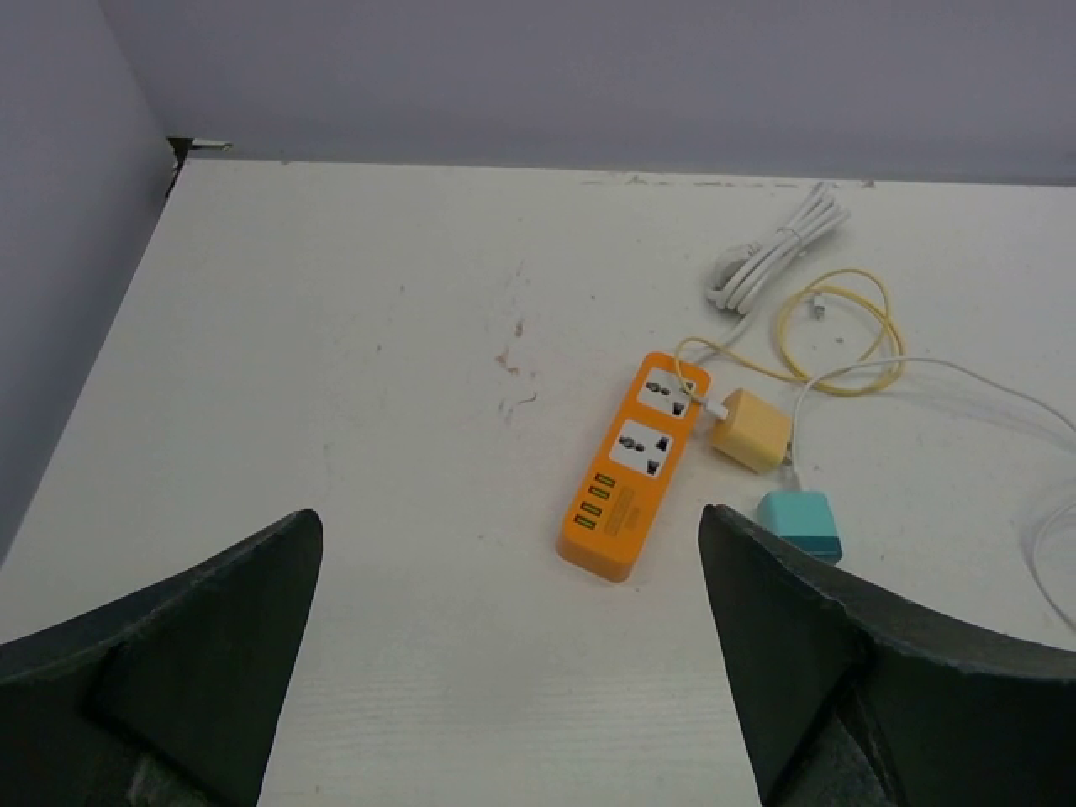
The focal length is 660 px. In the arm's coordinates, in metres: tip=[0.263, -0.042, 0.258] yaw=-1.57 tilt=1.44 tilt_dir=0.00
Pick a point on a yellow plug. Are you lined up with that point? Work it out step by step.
Yellow plug: pixel (752, 432)
Where the gripper would land if lowered straight down: (512, 712)
Offset right in the picture ~ 0.151 m
Offset up in the picture ~ 0.164 m
Picture right, in the arm's axes = (cos(yaw), sin(yaw)) = (cos(-1.57), sin(-1.57)) = (0.001, -1.000)
Picture up, in the arm's axes = (-sin(yaw), cos(yaw)) = (1.000, 0.001)
Move = offset right * picture right + offset up * picture up = 0.151 * (0.001, -1.000) + 0.164 * (1.000, 0.001) = (0.164, -0.151) m
Goal = tip + move = (0.263, -0.042) + (0.164, -0.151) = (0.427, -0.193) m
Distance to move = sqrt(0.164**2 + (-0.151)**2) = 0.223 m
Lined up (within 0.02 m)? 0.223 >= 0.02, so no
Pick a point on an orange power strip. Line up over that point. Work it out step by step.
Orange power strip: pixel (617, 500)
Where the gripper would land if lowered straight down: (512, 712)
Offset right in the picture ~ 0.060 m
Offset up in the picture ~ 0.115 m
Picture right, in the arm's axes = (cos(yaw), sin(yaw)) = (cos(-1.57), sin(-1.57)) = (0.001, -1.000)
Picture up, in the arm's axes = (-sin(yaw), cos(yaw)) = (1.000, 0.001)
Move = offset right * picture right + offset up * picture up = 0.060 * (0.001, -1.000) + 0.115 * (1.000, 0.001) = (0.115, -0.060) m
Goal = tip + move = (0.263, -0.042) + (0.115, -0.060) = (0.378, -0.102) m
Distance to move = sqrt(0.115**2 + (-0.060)**2) = 0.130 m
Lined up to begin with (within 0.02 m)? 0.130 >= 0.02, so no
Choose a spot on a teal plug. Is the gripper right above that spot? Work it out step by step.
Teal plug: pixel (797, 516)
Where the gripper would land if lowered straight down: (512, 712)
Offset right in the picture ~ 0.172 m
Offset up in the picture ~ 0.108 m
Picture right, in the arm's axes = (cos(yaw), sin(yaw)) = (cos(-1.57), sin(-1.57)) = (0.001, -1.000)
Picture up, in the arm's axes = (-sin(yaw), cos(yaw)) = (1.000, 0.001)
Move = offset right * picture right + offset up * picture up = 0.172 * (0.001, -1.000) + 0.108 * (1.000, 0.001) = (0.108, -0.172) m
Goal = tip + move = (0.263, -0.042) + (0.108, -0.172) = (0.371, -0.214) m
Distance to move = sqrt(0.108**2 + (-0.172)**2) = 0.203 m
Lined up (within 0.02 m)? 0.203 >= 0.02, so no
